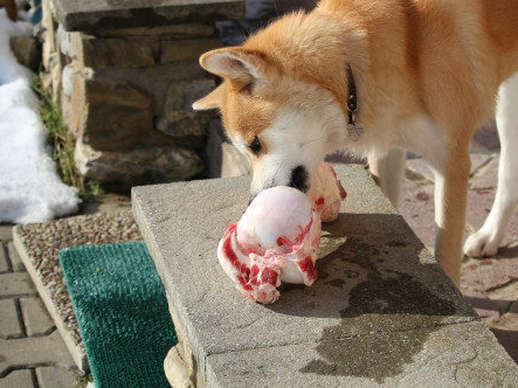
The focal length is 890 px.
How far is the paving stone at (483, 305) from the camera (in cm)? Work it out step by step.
Endpoints: (464, 286), (494, 321)
Real span ~ 18.9 cm
Span in the image = sqrt((494 - 464)**2 + (321 - 286)**2) = 46 px
Distance from the camera = focal length * real span / span in the image = 890 * 18.9 / 46 = 365.7 cm
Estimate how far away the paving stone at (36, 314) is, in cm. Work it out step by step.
Endpoints: (31, 297), (41, 336)
Real span ~ 16.1 cm
Span in the image = sqrt((41 - 31)**2 + (336 - 297)**2) = 40 px
Distance from the camera = focal length * real span / span in the image = 890 * 16.1 / 40 = 358.2 cm
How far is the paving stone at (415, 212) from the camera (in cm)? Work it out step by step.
Endpoints: (426, 185), (432, 255)
Real span ~ 34.1 cm
Span in the image = sqrt((432 - 426)**2 + (255 - 185)**2) = 70 px
Distance from the camera = focal length * real span / span in the image = 890 * 34.1 / 70 = 433.6 cm
